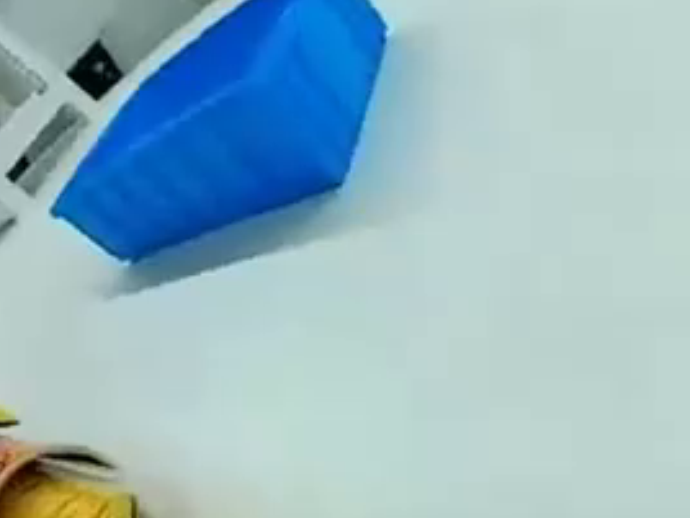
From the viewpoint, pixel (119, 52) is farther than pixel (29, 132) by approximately 152.9 cm.
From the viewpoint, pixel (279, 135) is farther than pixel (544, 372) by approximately 10.8 cm.
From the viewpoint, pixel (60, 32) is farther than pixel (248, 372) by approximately 245.3 cm.
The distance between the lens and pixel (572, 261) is 16.4 cm.
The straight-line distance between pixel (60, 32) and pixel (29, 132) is 207.5 cm.
